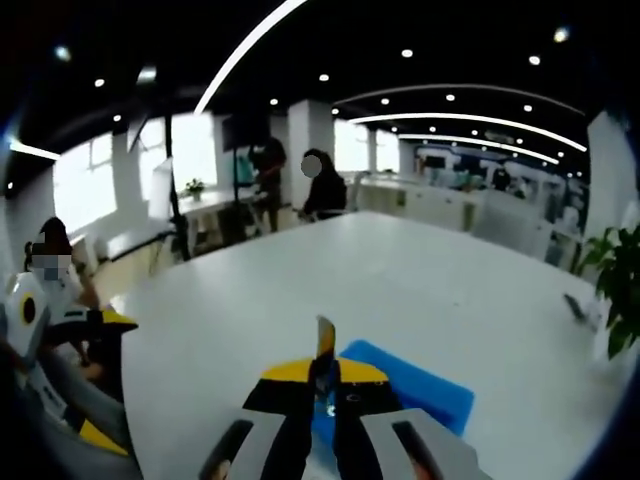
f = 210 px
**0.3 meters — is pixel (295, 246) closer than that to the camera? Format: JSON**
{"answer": false}

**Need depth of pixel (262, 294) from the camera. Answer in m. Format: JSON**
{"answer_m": 0.45}

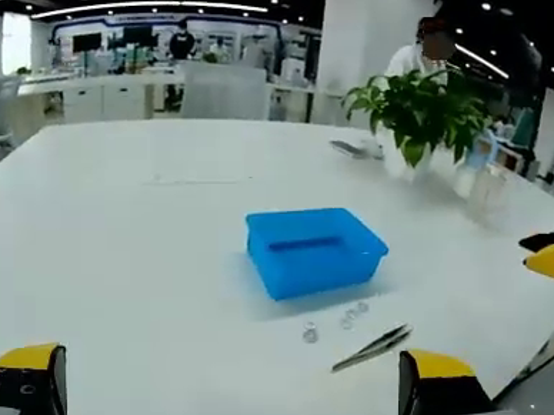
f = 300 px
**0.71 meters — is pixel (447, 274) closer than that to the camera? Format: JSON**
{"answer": true}

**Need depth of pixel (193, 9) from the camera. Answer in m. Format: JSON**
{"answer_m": 4.36}

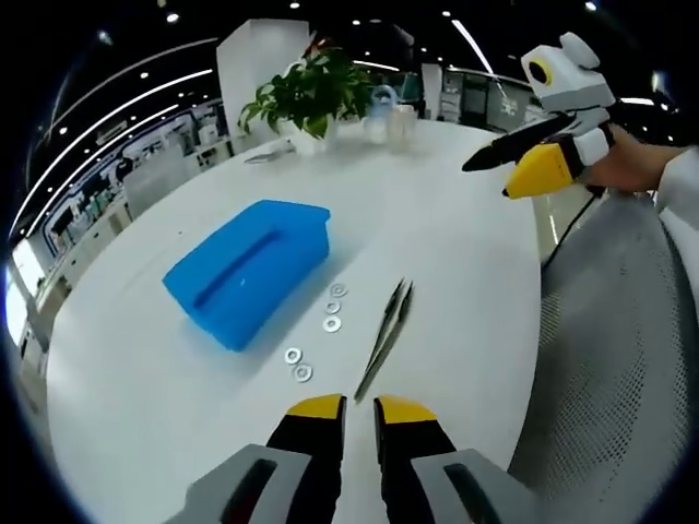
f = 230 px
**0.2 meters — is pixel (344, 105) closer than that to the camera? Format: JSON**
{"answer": false}

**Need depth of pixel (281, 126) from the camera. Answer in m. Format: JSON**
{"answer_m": 0.57}

